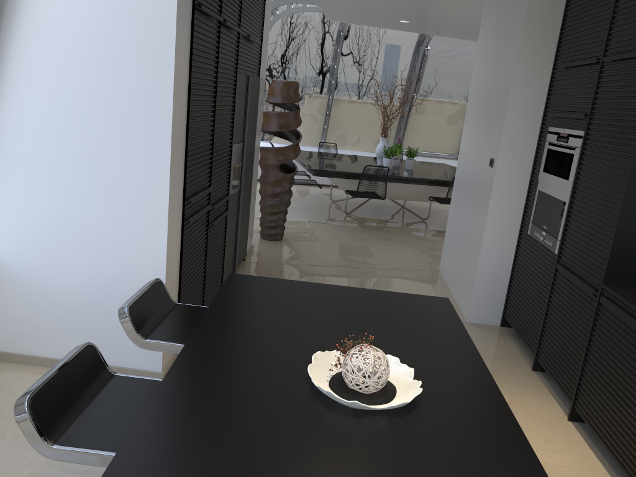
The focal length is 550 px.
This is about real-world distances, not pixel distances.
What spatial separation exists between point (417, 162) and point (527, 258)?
5931mm

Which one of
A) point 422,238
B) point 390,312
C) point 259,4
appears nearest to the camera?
point 390,312

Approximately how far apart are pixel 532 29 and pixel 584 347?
2333 mm

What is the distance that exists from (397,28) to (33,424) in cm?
864

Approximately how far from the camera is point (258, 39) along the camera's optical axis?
16.0 feet

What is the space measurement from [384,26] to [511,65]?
16.6ft

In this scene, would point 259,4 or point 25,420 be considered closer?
point 25,420

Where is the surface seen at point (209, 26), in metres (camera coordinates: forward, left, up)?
(3.29, 0.65, 1.27)

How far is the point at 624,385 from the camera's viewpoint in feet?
8.96

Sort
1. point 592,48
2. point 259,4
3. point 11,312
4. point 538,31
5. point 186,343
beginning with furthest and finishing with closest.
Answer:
point 259,4
point 538,31
point 592,48
point 11,312
point 186,343

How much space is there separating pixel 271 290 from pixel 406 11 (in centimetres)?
599

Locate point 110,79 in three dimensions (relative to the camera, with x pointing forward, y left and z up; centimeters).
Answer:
(279, 105, 81)

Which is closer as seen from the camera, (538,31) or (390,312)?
(390,312)

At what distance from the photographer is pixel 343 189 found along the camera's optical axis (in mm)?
8045

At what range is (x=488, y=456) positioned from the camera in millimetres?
1372

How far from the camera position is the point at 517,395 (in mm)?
3476

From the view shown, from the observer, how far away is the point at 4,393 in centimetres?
289

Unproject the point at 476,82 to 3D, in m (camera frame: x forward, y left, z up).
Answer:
(5.35, -1.54, 1.52)

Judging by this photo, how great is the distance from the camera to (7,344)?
10.5 ft

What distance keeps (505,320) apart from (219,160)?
2.65 metres

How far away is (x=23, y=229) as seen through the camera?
119 inches

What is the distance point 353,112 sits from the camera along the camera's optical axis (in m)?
10.9
